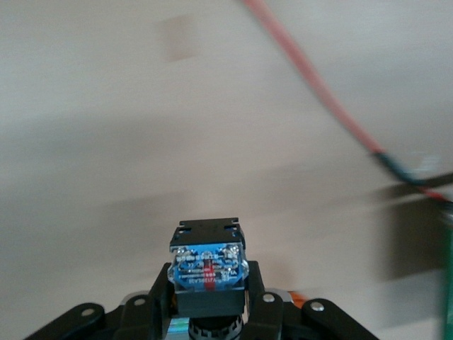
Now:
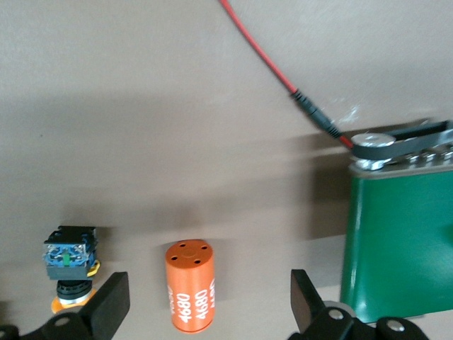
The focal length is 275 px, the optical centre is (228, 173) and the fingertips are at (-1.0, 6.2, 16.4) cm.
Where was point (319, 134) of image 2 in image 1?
[398, 185]
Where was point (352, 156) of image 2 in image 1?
[442, 209]
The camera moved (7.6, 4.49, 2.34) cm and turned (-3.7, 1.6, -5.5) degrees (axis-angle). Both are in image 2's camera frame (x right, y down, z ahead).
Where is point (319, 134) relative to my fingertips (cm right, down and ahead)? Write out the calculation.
Match in image 1: (398, 185)
Lens distortion: small
With the camera's turn undone = (398, 185) rotated by (3.7, -1.6, 5.5) degrees = (386, 183)
Shift in x = 386 - 319 = 67 px
Pixels from centre = 386 - 228 = 158 px
Depth = (focal length * move right - pixels from centre * move ahead) / shift = (275 * 7.6 - 158 * 2.34) / 67 = (2090 - 369.72) / 67 = 1720.28 / 67 = 25.7 cm
Right of the camera = (x - centre x) * depth / focal length = (319 - 228) * 25.7 / 275 = 8.5 cm
Down from the camera = (y - centre y) * depth / focal length = (134 - 173) * 25.7 / 275 = -3.6 cm
Offset = (right, down, depth) - fingertips = (8.5, -3.6, 25.7) - (-1.0, 6.2, 16.4) = (9.5, -9.8, 9.3) cm
Between the fingers? no
